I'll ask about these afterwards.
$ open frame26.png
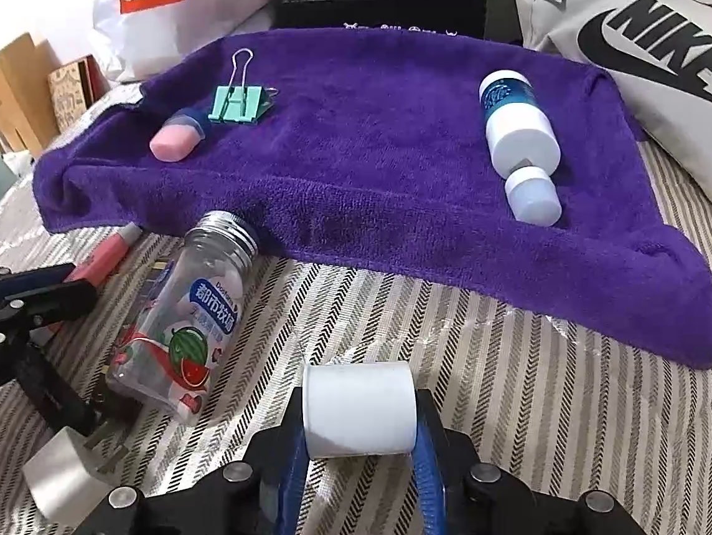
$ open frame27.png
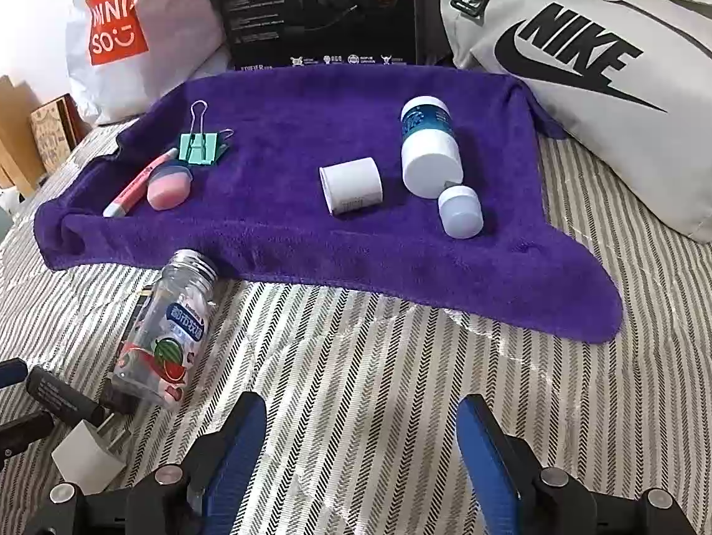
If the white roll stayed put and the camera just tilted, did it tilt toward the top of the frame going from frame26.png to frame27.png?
no
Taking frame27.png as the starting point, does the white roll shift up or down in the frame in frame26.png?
down
